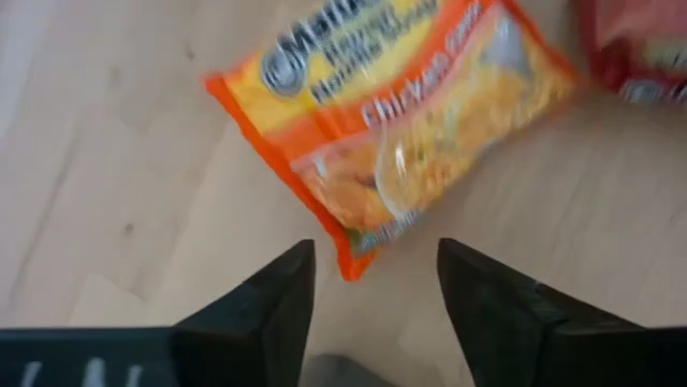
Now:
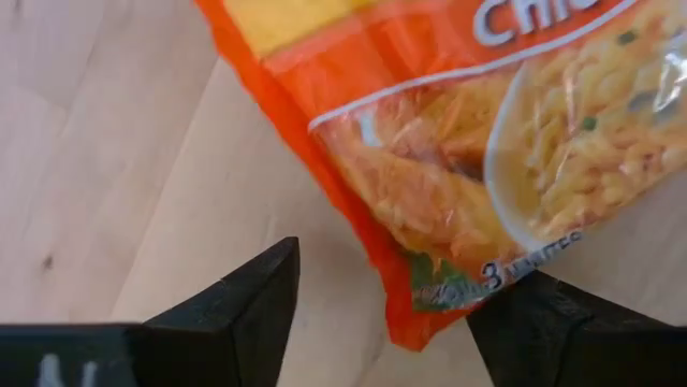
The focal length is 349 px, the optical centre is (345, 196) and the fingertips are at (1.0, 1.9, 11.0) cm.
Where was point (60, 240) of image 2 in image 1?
[136, 213]
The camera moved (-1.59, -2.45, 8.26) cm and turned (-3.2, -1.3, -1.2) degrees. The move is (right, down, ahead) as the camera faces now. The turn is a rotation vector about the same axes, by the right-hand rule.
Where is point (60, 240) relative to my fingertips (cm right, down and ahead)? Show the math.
In image 1: (136, 213)
Lens distortion: small
With the camera's turn undone = (136, 213) rotated by (3.2, 1.3, 1.2) degrees = (147, 189)
Parallax in x = 147 − 60 = 87 px
Pixels from centre = 147 − 345 = -198 px
Depth = (focal length × move right − pixels from centre × move ahead) / parallax = (349 × (-1.59) − (-198) × 8.26) / 87 = (-554.91 − (-1635.48)) / 87 = 1080.57 / 87 = 12.4 cm
Right of the camera ≈ -10.3 cm
Down from the camera ≈ 1.6 cm
Offset = (right, down, depth) − fingertips = (-10.3, 1.6, 12.4) − (1.0, 1.9, 11.0) = (-11.3, -0.3, 1.4) cm
Would the fingertips close on that exact spot? no
